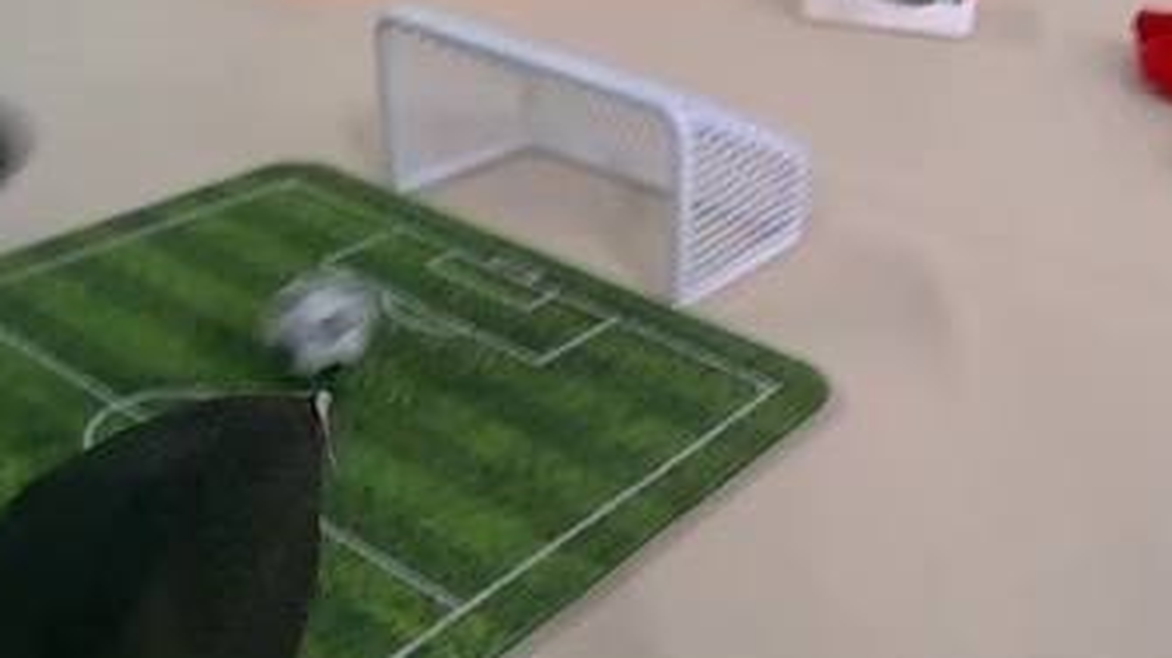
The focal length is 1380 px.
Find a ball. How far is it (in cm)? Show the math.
Location: (327, 320)
Opposite edges: (284, 359), (363, 280)
Span in the image = √((363 - 284)² + (359 - 280)²) = 112 px
Real span ≈ 2.8 cm
Distance = focal length · real span / span in the image = 1380 · 2.8 / 112 = 34.5 cm
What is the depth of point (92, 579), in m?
0.069
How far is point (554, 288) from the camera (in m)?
0.373
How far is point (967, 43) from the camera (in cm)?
60.8
